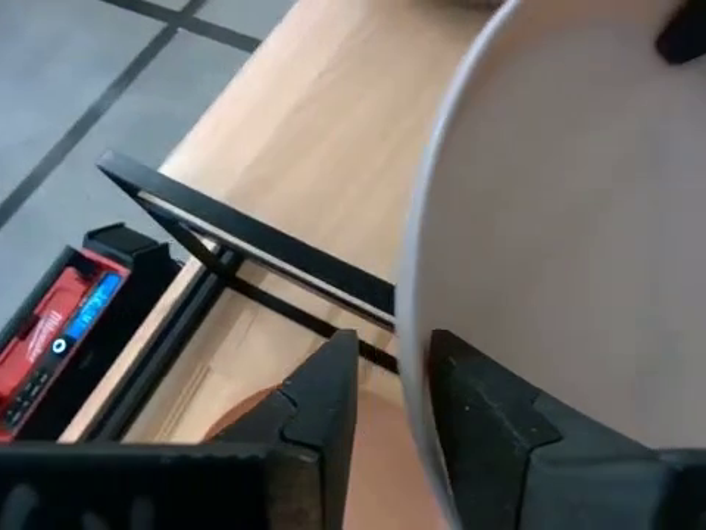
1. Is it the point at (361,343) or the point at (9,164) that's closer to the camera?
the point at (361,343)
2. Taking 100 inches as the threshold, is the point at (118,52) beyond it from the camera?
nope
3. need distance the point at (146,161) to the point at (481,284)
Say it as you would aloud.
sixty-seven inches
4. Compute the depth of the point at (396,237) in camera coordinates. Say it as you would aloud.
nine inches
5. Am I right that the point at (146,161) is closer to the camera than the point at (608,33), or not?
nope
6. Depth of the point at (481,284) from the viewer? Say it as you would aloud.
five inches
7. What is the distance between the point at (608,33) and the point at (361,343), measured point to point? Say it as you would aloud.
eleven inches
